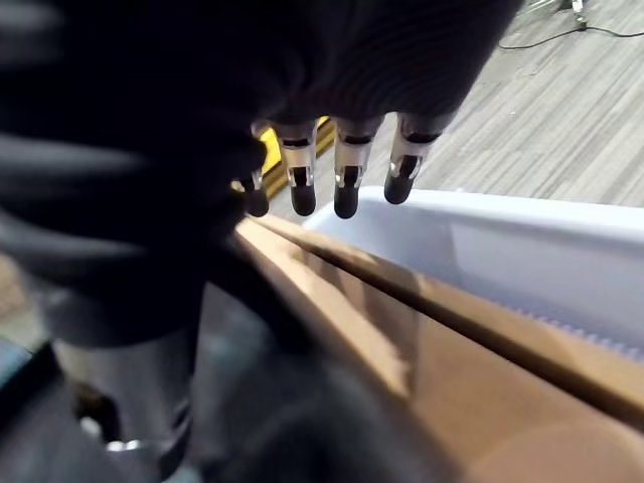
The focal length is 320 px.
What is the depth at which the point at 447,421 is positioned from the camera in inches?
3.73

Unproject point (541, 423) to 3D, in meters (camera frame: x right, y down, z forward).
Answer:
(0.062, 0.044, 0.084)

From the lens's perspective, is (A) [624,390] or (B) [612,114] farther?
(B) [612,114]

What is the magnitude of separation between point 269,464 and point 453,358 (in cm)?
7.5

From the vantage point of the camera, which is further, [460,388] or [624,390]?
[460,388]

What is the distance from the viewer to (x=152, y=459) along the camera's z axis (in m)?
0.107

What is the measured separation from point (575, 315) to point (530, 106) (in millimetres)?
930

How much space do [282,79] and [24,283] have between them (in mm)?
77

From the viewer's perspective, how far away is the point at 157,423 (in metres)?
0.096

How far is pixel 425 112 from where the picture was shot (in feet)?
0.404

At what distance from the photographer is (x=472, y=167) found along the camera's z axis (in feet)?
2.793

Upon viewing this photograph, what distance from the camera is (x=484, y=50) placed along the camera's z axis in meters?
0.097

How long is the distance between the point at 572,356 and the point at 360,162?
0.392 ft

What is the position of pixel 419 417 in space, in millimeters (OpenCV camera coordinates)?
(36, 50, 101)

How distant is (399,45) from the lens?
9.0 cm

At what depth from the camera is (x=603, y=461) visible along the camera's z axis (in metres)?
0.074

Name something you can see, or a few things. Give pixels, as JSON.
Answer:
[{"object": "cardboard", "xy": [483, 401]}]

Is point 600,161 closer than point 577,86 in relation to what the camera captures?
Yes
